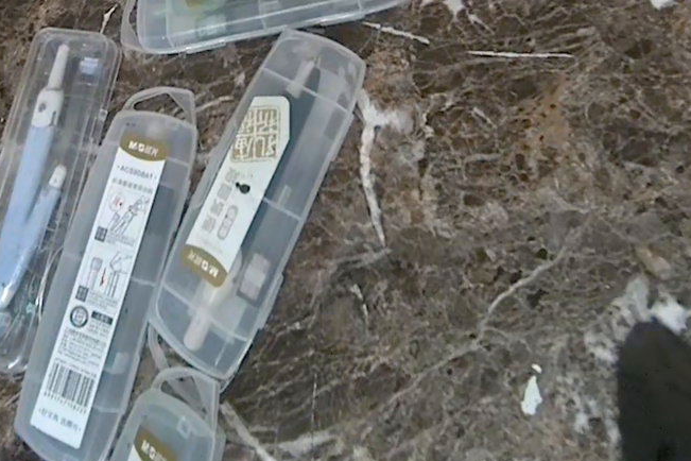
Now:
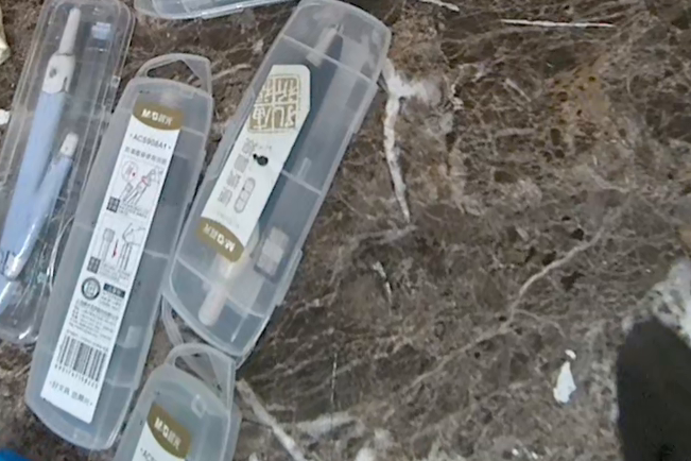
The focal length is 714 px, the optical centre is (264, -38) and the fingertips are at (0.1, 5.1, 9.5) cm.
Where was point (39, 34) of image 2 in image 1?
[29, 70]
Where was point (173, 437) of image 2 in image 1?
[160, 458]
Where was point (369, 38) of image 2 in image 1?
[345, 70]
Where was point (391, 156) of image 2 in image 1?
[367, 183]
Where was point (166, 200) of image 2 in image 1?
[152, 228]
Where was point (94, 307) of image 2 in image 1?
[83, 335]
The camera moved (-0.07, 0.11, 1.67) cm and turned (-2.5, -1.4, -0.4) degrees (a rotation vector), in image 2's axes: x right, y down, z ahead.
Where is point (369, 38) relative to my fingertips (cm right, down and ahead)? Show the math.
In image 1: (345, 70)
Lens distortion: small
Corrected for the turn = (345, 70) rotated by (2.5, 1.4, 0.4) degrees = (362, 39)
Disparity in x = 362 - 369 = -7 px, too small to triangulate
Depth ~ 28.0 cm
Right of the camera ~ 4.1 cm
Down from the camera ~ 2.8 cm
From the fingertips = (right, down, depth) - fingertips = (4.1, 2.8, 28.0) - (0.1, 5.1, 9.5) = (4.0, -2.3, 18.5) cm
Is that point where the fingertips would close? no
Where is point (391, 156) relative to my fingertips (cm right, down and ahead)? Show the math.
In image 1: (367, 183)
Lens distortion: small
Corrected for the turn = (367, 183) rotated by (2.5, 1.4, 0.4) degrees = (382, 151)
Disparity in x = 382 - 391 = -9 px, too small to triangulate
Depth ~ 27.7 cm
Right of the camera ~ 4.9 cm
Down from the camera ~ 7.0 cm
From the fingertips = (right, down, depth) - fingertips = (4.9, 7.0, 27.7) - (0.1, 5.1, 9.5) = (4.8, 1.9, 18.2) cm
Is that point where the fingertips would close? no
